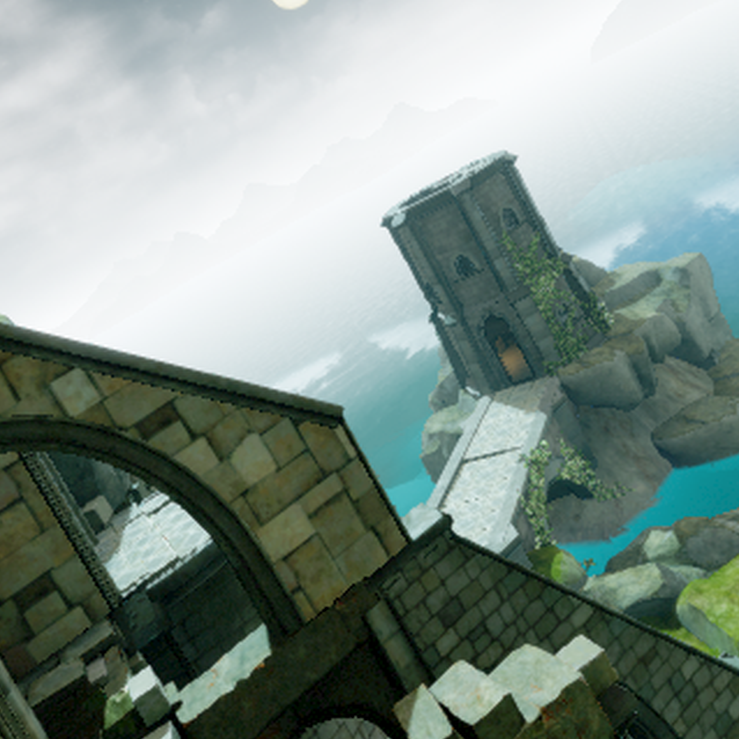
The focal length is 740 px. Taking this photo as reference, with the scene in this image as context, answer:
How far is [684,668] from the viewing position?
13.9 meters

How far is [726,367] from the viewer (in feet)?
122

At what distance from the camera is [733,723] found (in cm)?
1438

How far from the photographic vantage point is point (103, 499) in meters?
19.5

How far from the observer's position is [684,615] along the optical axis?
2288cm

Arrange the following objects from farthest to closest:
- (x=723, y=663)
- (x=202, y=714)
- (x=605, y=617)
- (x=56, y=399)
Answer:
(x=723, y=663) → (x=605, y=617) → (x=202, y=714) → (x=56, y=399)

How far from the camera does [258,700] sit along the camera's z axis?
1056 cm

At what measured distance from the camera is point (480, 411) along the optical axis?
35703 mm

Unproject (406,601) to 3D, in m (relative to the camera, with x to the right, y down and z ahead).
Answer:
(0.47, 3.25, 11.56)

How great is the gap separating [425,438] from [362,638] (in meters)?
29.5

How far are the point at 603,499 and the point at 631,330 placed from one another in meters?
8.12

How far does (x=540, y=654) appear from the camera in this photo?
8.12 meters

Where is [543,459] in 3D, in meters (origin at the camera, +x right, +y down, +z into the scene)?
(6.35, 3.12, 29.45)

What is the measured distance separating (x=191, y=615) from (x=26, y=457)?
4349 mm

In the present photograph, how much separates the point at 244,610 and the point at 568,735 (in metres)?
8.80

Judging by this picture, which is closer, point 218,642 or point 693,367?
point 218,642

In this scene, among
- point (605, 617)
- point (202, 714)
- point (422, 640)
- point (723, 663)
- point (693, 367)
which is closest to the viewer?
point (202, 714)

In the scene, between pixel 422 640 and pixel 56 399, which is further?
pixel 422 640

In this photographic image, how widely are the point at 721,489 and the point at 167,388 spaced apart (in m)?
29.6

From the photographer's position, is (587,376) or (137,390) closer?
(137,390)

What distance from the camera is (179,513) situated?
678 inches

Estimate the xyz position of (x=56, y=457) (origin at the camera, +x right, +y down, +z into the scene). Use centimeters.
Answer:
(-824, 222, 1929)

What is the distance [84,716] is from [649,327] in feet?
101
